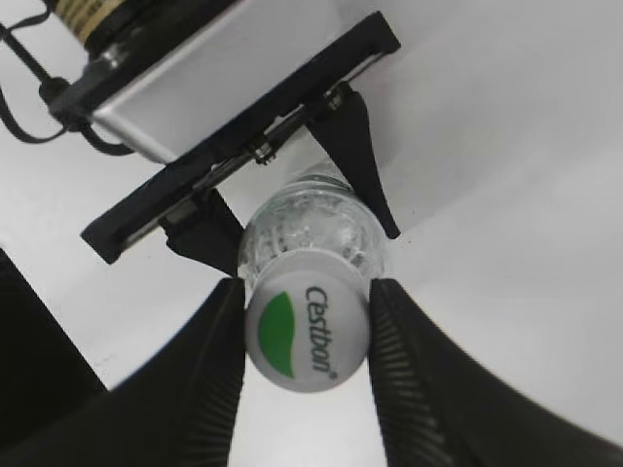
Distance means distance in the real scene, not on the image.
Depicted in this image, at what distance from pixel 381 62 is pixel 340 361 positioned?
197 millimetres

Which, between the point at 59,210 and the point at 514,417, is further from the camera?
the point at 59,210

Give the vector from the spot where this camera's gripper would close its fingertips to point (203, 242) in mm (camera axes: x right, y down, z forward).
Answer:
(-45, -14, 77)

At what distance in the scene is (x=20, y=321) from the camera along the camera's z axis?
1.074 feet

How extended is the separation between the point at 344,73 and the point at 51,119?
187mm

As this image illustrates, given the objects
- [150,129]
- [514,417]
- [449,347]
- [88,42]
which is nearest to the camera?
[514,417]

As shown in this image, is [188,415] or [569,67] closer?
[188,415]

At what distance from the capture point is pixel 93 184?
0.949 ft

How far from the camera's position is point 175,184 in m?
0.19

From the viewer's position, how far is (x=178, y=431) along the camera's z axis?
2.49 inches

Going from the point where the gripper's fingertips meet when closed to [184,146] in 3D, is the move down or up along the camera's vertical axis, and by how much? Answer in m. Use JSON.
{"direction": "up", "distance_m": 0.043}

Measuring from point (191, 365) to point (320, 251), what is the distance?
0.143 feet

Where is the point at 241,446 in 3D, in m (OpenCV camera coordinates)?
(-0.047, 0.149, 0.311)

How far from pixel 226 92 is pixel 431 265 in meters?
0.20

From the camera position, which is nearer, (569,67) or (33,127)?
(569,67)

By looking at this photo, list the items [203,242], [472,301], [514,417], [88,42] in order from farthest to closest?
[472,301] → [203,242] → [88,42] → [514,417]

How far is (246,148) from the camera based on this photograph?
0.18 meters

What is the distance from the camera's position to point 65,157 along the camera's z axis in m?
0.29

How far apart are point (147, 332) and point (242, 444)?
95 mm

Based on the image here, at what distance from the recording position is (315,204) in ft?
0.53

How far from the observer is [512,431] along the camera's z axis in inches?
2.43

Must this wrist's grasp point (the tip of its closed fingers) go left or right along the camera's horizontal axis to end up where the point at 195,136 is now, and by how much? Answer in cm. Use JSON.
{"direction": "left", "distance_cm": 2.9}

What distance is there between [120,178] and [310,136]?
0.12 meters

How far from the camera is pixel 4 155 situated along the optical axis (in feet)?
0.96

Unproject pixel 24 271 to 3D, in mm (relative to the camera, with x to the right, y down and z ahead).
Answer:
(-183, 36, 305)

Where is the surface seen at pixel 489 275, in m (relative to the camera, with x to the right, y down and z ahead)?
(0.101, 0.035, 0.278)

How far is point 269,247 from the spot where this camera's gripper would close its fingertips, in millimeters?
39
